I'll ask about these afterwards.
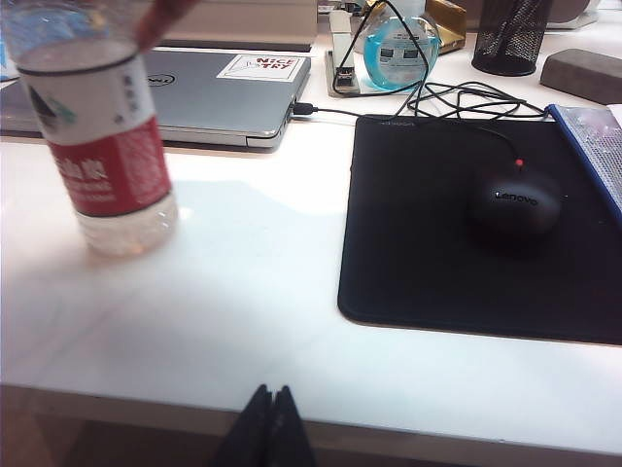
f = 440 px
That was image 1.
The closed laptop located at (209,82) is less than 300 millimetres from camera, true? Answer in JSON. {"value": false}
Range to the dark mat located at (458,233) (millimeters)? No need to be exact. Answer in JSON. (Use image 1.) {"value_mm": 313}
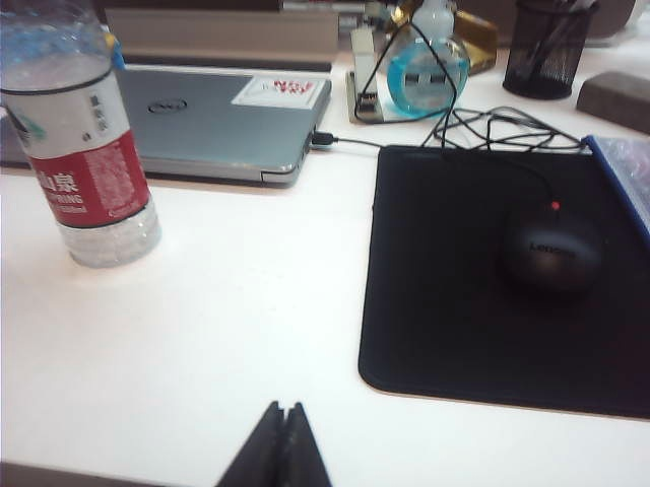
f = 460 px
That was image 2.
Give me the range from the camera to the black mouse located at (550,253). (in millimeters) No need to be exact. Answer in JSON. {"value_mm": 284}
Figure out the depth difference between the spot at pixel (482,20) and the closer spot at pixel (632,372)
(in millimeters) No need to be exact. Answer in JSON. {"value_mm": 418}
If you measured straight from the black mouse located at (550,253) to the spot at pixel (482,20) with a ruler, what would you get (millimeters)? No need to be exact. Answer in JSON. {"value_mm": 509}
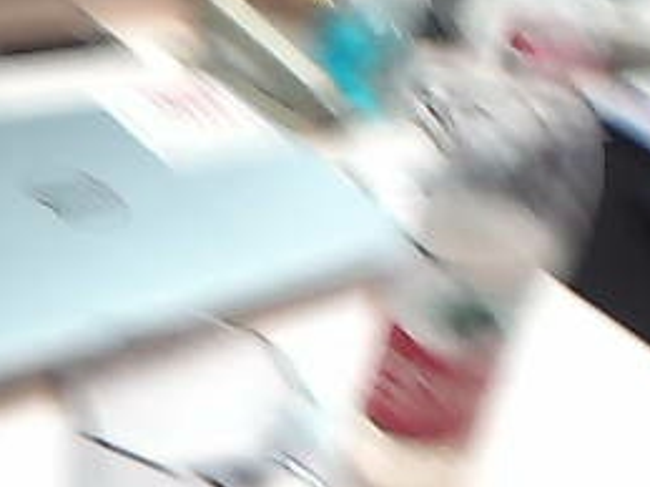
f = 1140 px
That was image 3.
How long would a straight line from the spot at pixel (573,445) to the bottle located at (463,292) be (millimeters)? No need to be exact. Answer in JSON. {"value_mm": 154}
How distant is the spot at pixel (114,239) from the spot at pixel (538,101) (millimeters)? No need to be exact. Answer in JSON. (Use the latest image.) {"value_mm": 263}
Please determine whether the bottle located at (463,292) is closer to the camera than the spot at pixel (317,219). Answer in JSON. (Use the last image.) {"value": true}
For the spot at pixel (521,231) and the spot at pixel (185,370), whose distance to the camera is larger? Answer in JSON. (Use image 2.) {"value": "spot at pixel (521,231)"}
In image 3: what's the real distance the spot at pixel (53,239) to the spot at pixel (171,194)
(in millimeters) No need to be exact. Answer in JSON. {"value_mm": 80}
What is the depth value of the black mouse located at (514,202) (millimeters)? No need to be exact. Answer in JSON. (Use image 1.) {"value_mm": 294}
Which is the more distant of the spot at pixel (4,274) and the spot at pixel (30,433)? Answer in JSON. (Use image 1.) {"value": "spot at pixel (4,274)"}
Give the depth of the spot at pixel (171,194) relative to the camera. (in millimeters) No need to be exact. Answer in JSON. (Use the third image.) {"value_mm": 636}
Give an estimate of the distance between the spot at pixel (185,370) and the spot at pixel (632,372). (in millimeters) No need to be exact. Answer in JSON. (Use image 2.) {"value_mm": 243}
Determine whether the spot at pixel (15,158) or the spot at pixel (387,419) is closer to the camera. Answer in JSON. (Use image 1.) {"value": "spot at pixel (387,419)"}
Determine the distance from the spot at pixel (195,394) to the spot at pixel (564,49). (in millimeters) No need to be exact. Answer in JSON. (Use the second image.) {"value_mm": 555}
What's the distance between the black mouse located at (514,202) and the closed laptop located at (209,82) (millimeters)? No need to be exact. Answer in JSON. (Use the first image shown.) {"value_mm": 360}
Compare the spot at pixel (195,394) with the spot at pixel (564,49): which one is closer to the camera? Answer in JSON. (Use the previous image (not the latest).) {"value": "spot at pixel (195,394)"}
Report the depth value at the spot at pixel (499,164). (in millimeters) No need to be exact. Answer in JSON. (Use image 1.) {"value_mm": 344}
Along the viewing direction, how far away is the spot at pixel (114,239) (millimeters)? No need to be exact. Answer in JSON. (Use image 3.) {"value_mm": 590}
